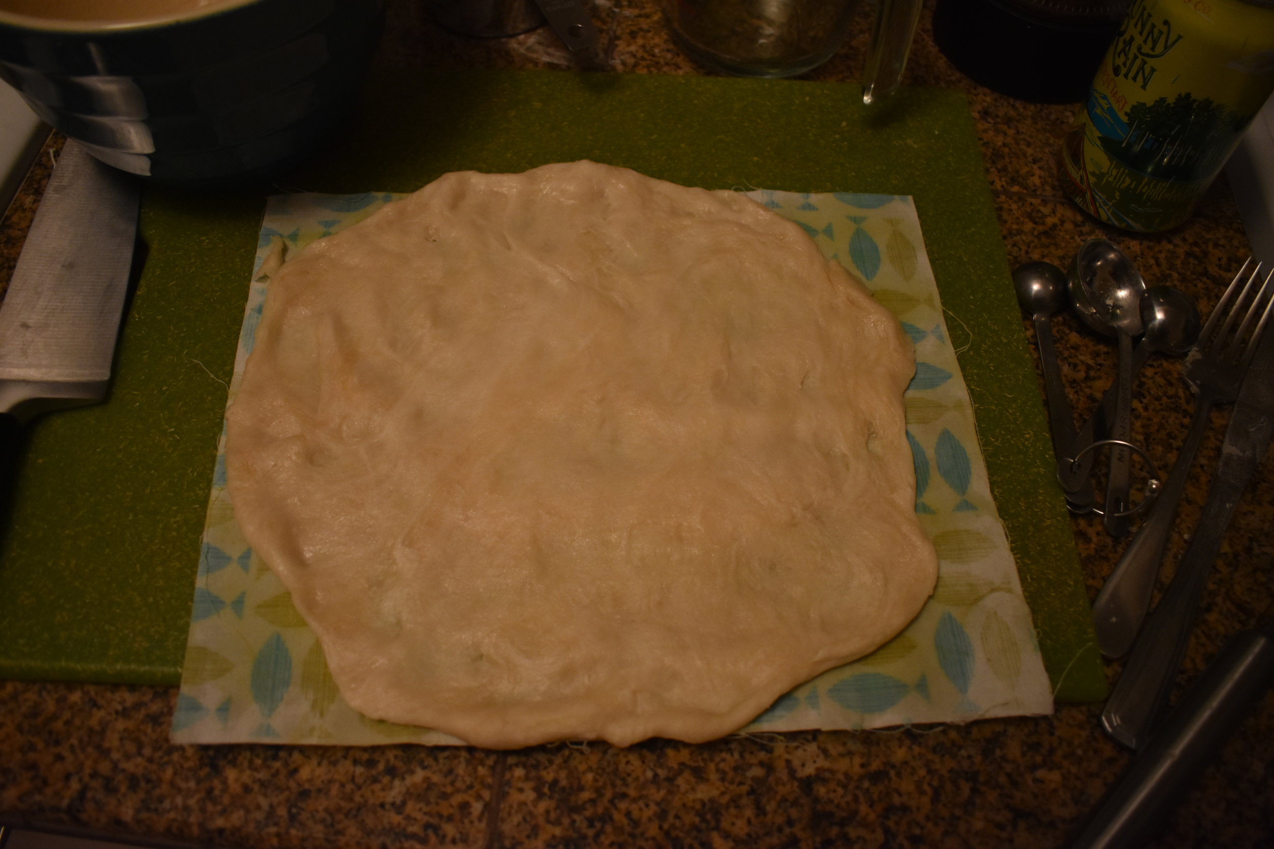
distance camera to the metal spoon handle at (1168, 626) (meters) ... 0.30
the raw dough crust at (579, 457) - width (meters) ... 0.23
